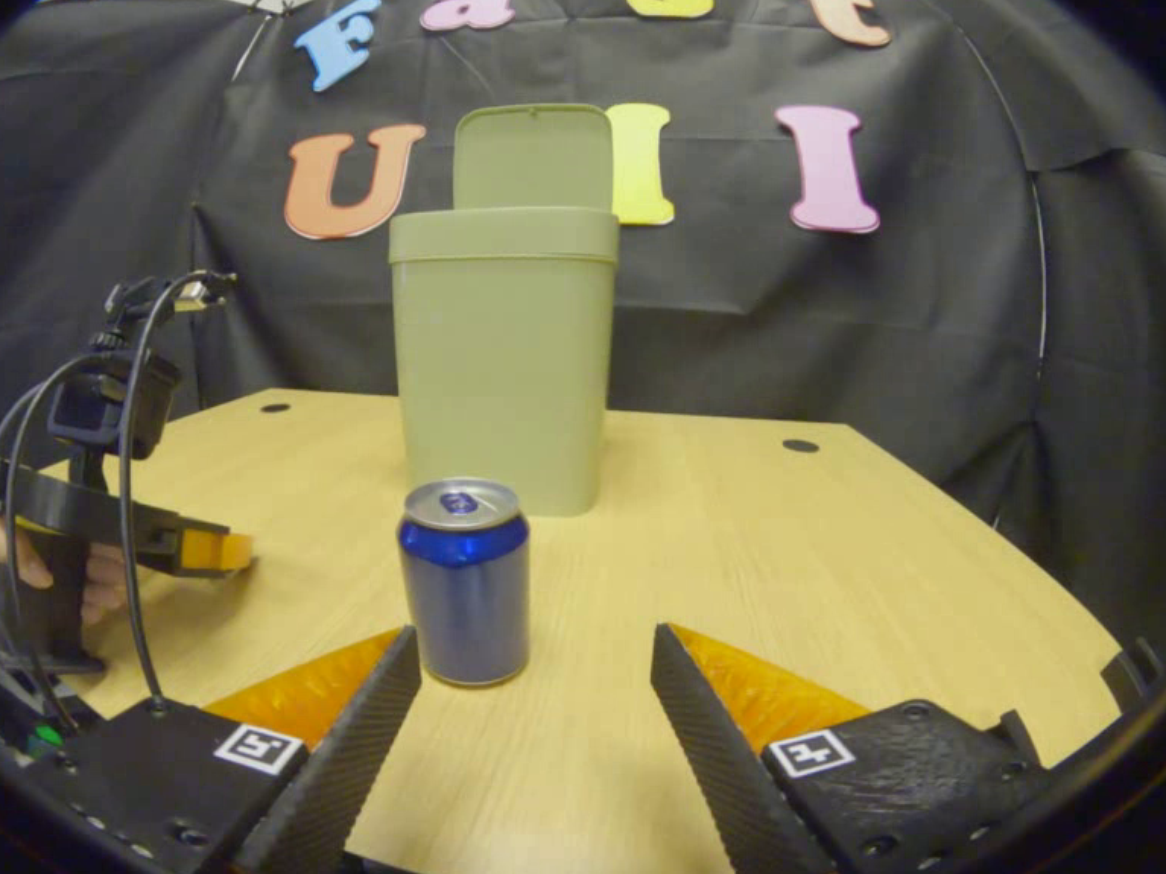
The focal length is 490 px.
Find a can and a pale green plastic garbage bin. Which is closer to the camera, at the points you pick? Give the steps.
Can: pixel (461, 528), depth ≈ 20.9 cm
Pale green plastic garbage bin: pixel (502, 269), depth ≈ 36.8 cm
Comparison: 20.9 < 36.8
Closer to the camera: can
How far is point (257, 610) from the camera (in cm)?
27.0
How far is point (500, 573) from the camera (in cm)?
21.5
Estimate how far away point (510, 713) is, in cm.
21.2
